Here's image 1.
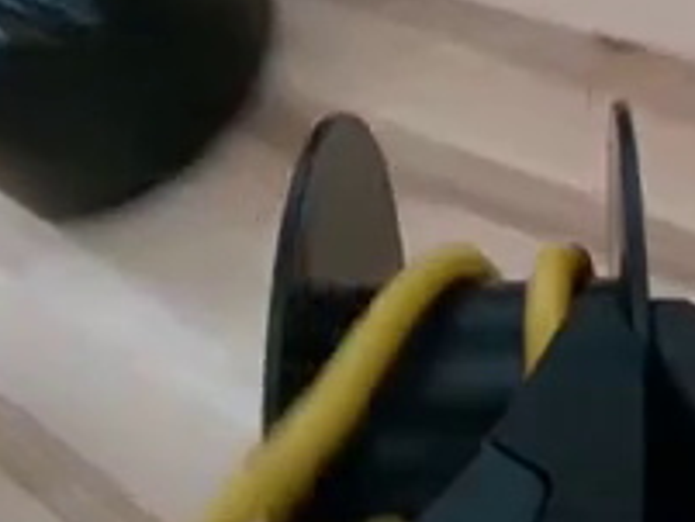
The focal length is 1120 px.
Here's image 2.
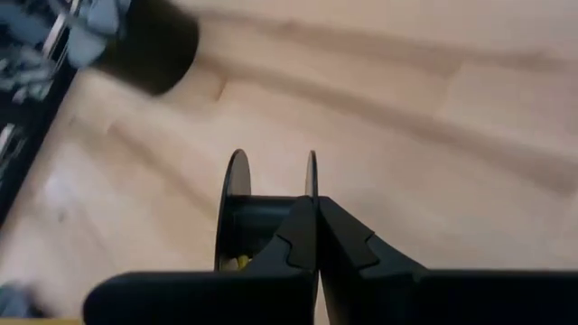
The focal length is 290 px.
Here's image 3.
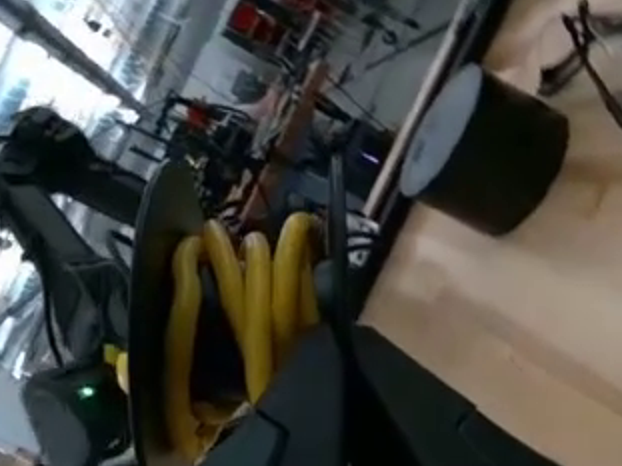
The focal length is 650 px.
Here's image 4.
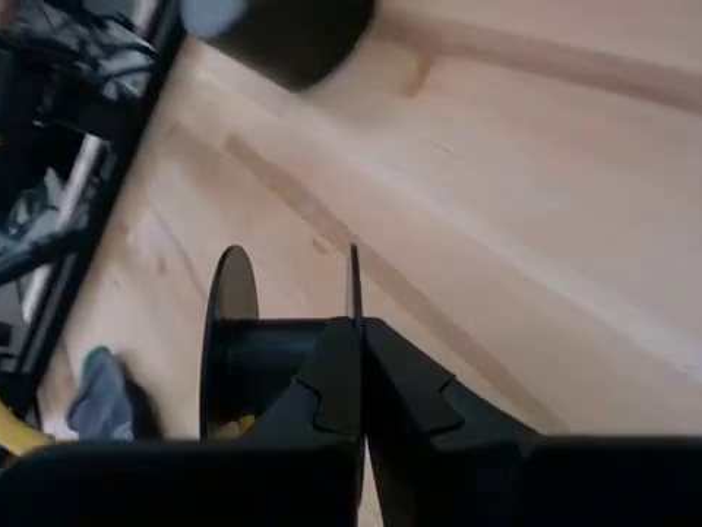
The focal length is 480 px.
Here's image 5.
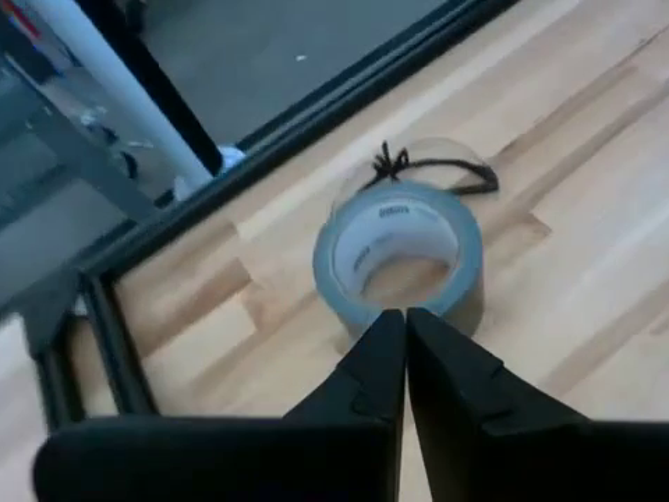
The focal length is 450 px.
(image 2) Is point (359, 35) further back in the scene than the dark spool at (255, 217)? Yes
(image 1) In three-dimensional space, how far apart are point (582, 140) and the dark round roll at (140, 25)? 120mm
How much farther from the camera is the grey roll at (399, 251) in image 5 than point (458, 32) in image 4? 72mm
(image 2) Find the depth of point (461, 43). 172mm
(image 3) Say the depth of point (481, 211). 462mm
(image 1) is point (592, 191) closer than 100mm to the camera No
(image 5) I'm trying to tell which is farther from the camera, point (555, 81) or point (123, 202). Point (123, 202)
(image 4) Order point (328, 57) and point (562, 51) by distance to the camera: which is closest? Point (562, 51)
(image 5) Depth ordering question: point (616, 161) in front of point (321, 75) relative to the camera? Yes
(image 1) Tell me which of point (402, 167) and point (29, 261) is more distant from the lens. Point (29, 261)
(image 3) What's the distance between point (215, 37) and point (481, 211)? 4517mm
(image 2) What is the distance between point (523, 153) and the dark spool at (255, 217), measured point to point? 136mm
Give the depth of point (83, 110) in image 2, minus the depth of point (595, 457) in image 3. 101mm
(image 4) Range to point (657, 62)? 179mm
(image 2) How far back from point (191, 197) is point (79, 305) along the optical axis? 47mm
